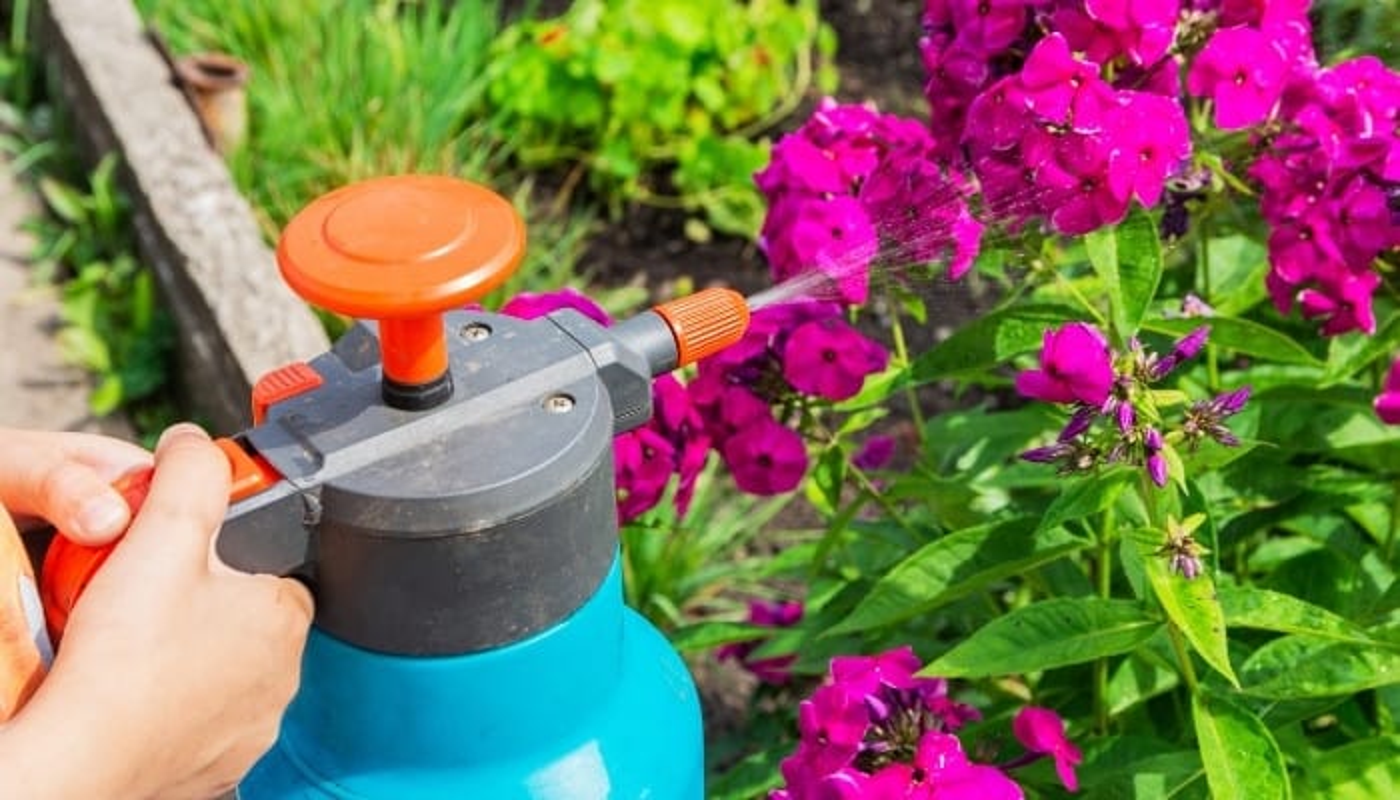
Prompt: The magenta flower cluster seen at column 733, row 401 and the spray nozzle seen at column 685, row 329: which is further from the camera?
Response: magenta flower cluster

Prompt: Tell me the distance from the camera to the orange pump handle seen at column 403, row 261. Use m. Roughly is fine. Just the number.
Response: 0.82

Prompt: Any idea how far the green leaf seen at column 957, row 571 is from the point at column 479, row 379, in m? Roughly is fine. Just the number.
Response: 0.30

Prompt: Distance of the green leaf seen at column 957, row 571 from the lens, in m? Roughly is fine. Just the number.
Response: 1.12

Prompt: Give the depth of the garden sprayer seen at column 453, row 519 relative to the camera. Use m. Roughly is fine. Just the number.
Response: 0.85

Prompt: Report the depth value at the point at column 1361, row 91. Use m. Roughly is fine. Just the number.
Response: 1.10

